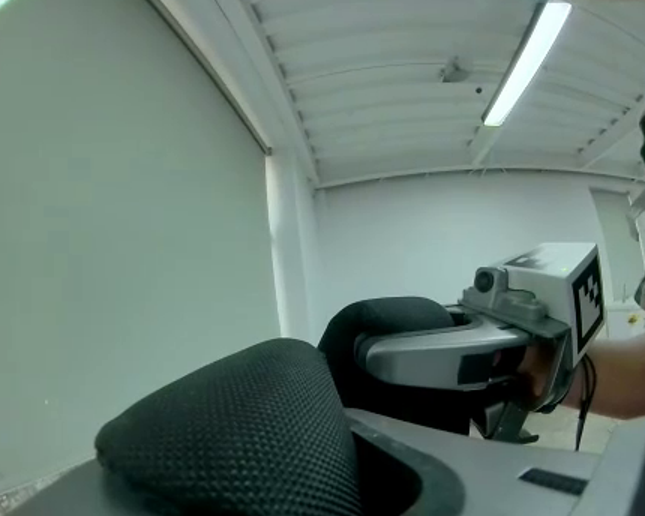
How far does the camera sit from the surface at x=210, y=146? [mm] 1125 millimeters
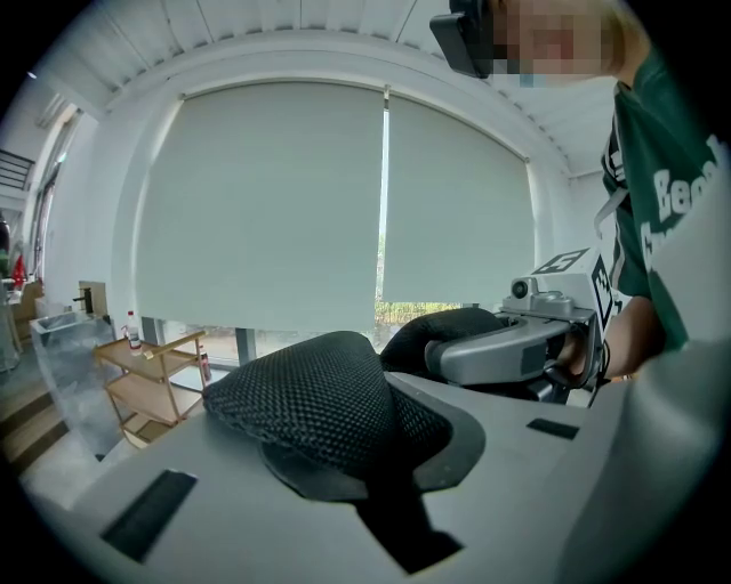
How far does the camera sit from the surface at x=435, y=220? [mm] 1153 millimeters
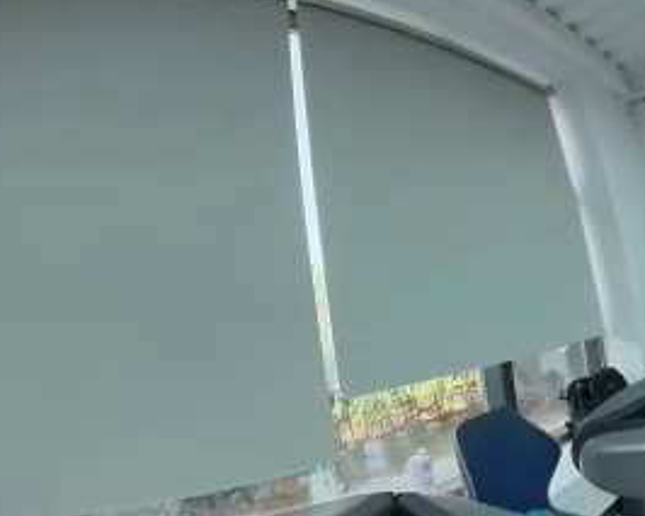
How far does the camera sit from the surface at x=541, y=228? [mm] 1854 millimeters
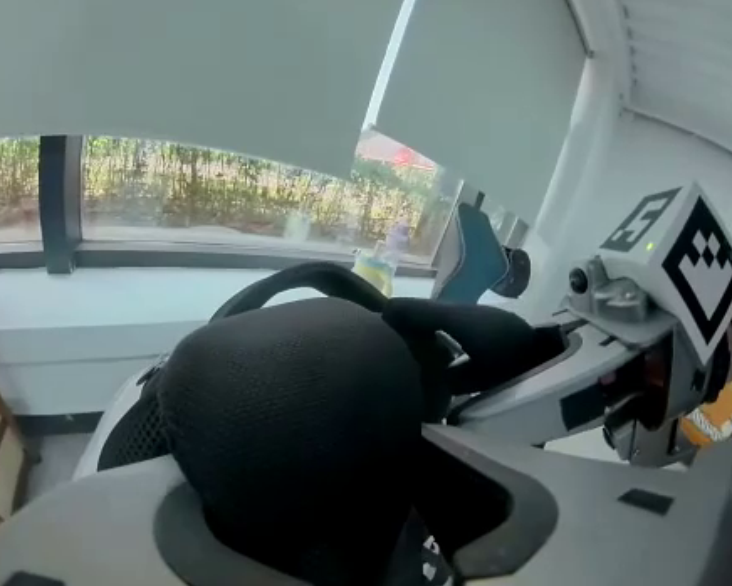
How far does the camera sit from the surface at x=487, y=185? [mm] 1296 millimeters
